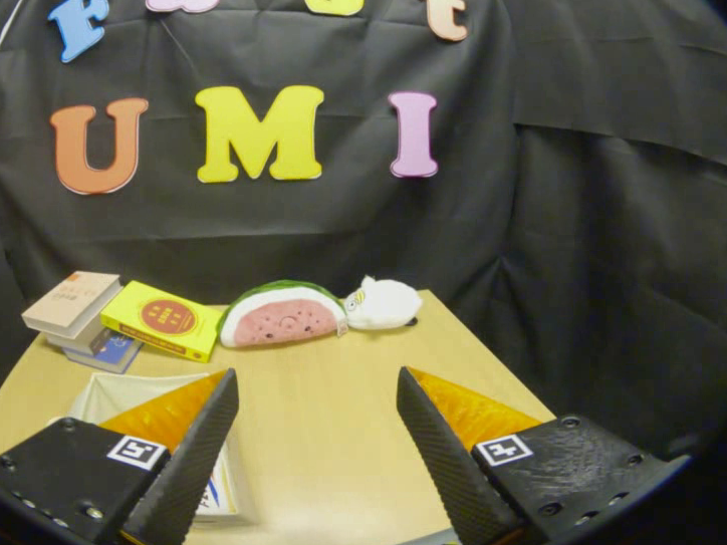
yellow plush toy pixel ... no yellow plush toy in view
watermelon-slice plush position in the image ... x=283, y=315
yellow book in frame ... yes
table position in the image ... x=316, y=468
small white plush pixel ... x=383, y=303
